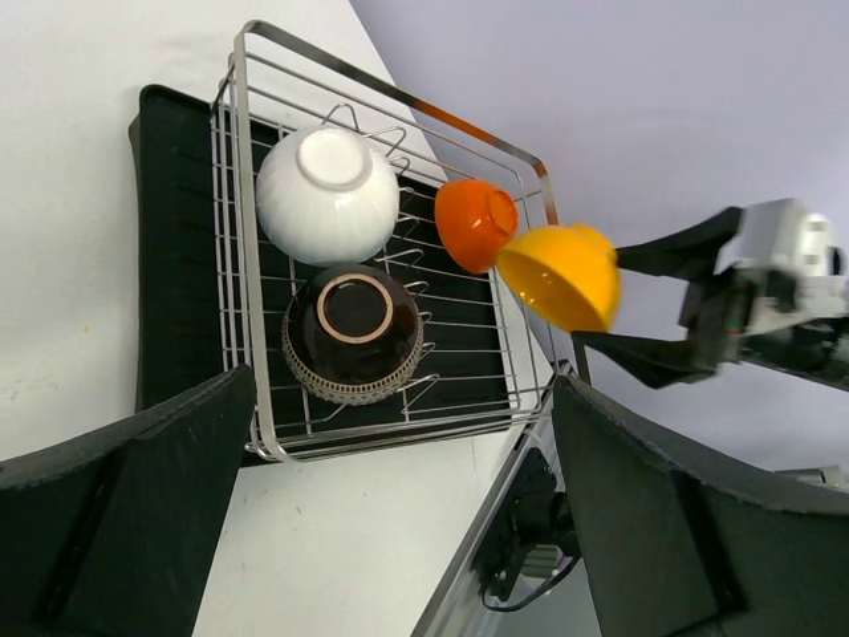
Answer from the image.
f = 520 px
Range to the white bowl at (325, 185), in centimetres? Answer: 37.3 cm
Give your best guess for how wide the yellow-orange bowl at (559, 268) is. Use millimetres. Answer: 92 mm
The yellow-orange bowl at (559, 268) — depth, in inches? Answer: 15.0 in
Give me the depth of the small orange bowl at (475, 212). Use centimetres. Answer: 57.4 cm
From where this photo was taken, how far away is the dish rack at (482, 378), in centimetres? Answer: 60.0 cm
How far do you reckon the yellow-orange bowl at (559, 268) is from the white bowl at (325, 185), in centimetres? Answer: 18.0 cm
